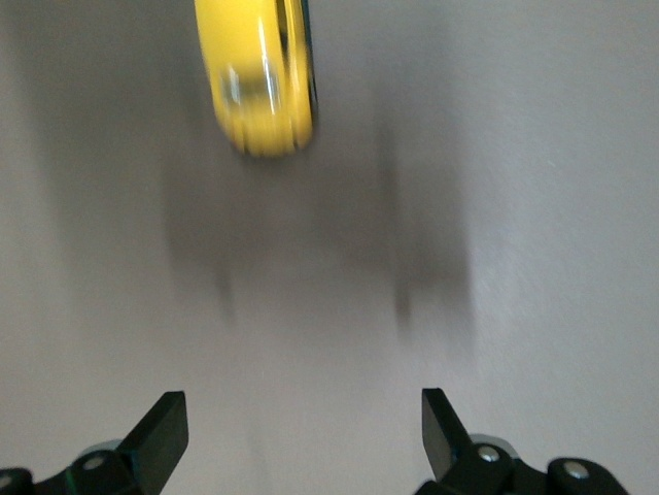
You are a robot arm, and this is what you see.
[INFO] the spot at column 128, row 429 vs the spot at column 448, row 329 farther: the spot at column 128, row 429
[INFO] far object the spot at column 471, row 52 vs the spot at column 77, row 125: the spot at column 77, row 125
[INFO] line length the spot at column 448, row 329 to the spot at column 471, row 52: 125 mm
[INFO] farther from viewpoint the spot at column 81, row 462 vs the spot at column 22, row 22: the spot at column 22, row 22
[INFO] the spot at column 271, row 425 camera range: 220 mm
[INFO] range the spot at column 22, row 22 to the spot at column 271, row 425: 250 mm
